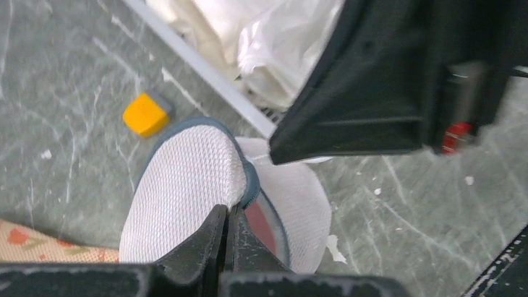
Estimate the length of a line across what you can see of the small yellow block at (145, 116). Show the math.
Physical size ≈ 5.1 cm
Edges: (132, 130), (163, 99)
Size in the image = √((163 − 132)² + (130 − 99)²) = 44 px
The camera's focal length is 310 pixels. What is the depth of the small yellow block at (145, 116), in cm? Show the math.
Depth = focal length × physical size ÷ size in the image = 310 × 5.1 ÷ 44 = 35.9 cm
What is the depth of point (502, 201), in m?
0.347
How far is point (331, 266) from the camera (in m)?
0.336
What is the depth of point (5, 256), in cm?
31.6
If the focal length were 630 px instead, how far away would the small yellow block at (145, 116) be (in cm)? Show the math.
Depth = focal length × physical size ÷ size in the image = 630 × 5.1 ÷ 44 = 73.0 cm
